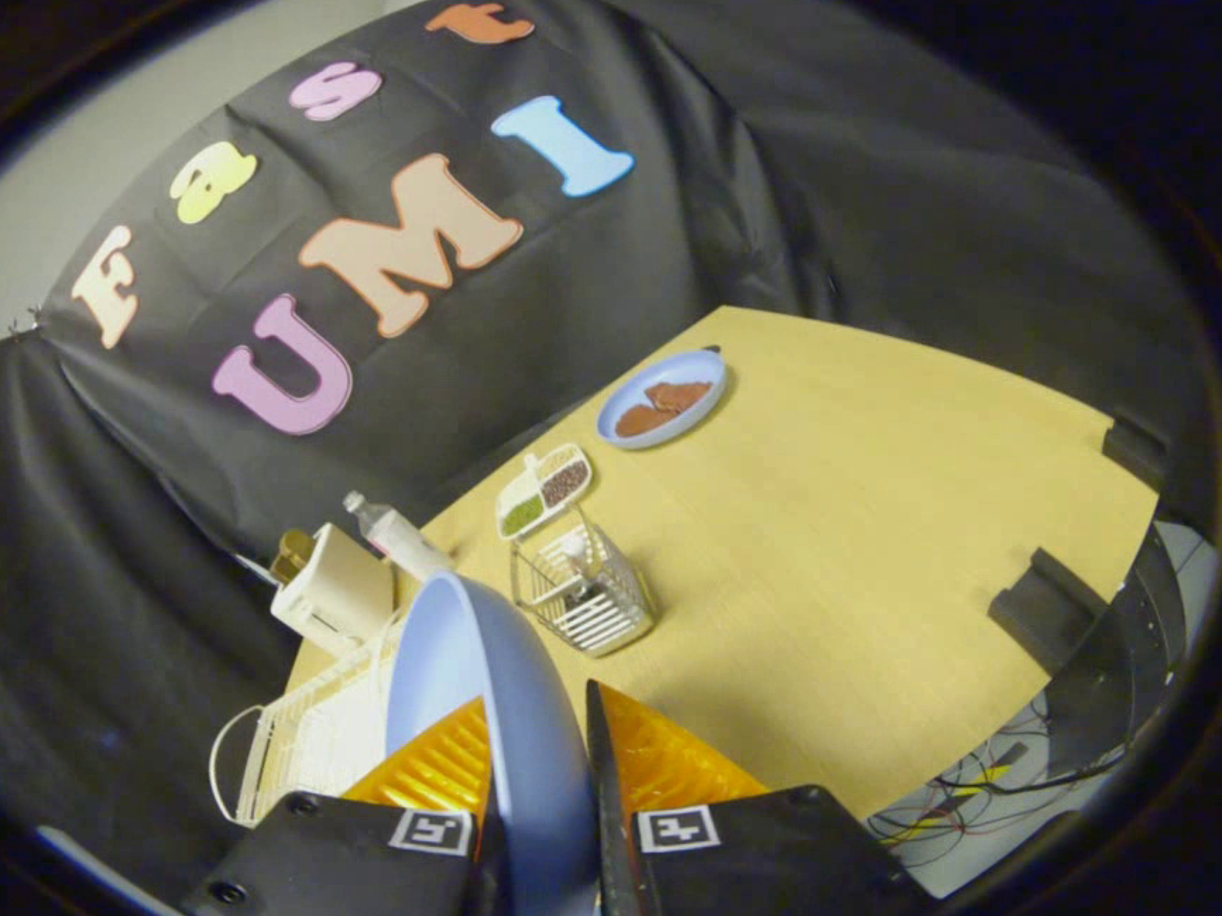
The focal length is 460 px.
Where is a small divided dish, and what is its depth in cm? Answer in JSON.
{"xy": [543, 491], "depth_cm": 66.0}
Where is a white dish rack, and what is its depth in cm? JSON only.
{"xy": [308, 736], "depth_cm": 52.4}
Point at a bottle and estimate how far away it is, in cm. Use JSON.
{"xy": [394, 534], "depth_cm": 61.0}
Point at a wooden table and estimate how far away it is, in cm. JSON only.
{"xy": [861, 545], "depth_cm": 31.2}
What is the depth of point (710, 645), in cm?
33.1
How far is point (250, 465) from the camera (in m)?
0.903
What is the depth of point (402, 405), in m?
0.900
